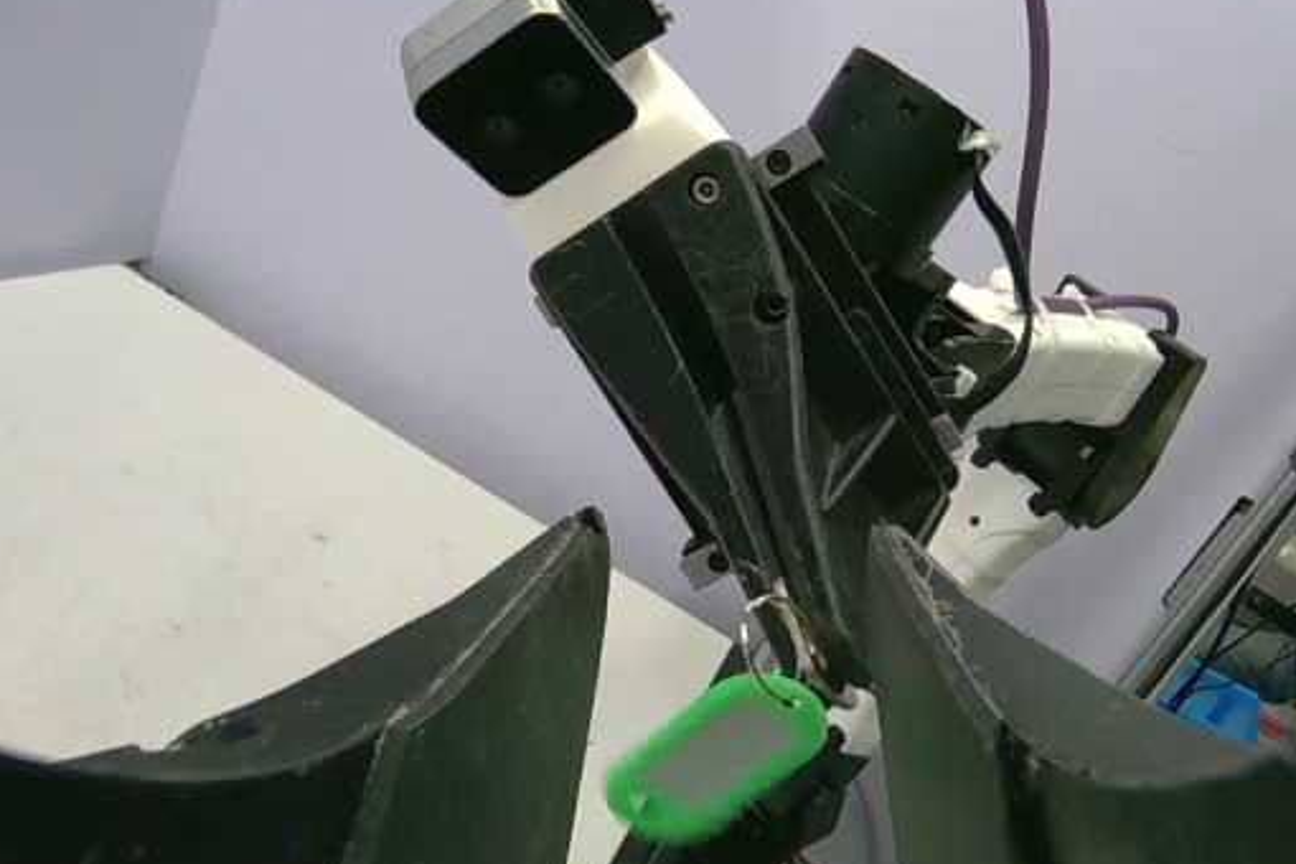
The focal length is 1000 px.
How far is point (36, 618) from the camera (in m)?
0.585
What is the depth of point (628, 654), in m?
0.828
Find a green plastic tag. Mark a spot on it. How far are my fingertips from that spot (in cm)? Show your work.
Where the fingertips would meet: pixel (730, 540), depth ≈ 14.9 cm
Green plastic tag: pixel (750, 730), depth ≈ 16.2 cm
Forward = object depth - fingertip depth = 16.2 - 14.9 = 1.3 cm
Right of the fingertips ≈ 0.3 cm
Down from the fingertips ≈ 3.2 cm
Total distance = √(forward² + right² + down²) = √(1.3² + 0.3² + 3.2²) = 3.5 cm
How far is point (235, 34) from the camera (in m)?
0.924
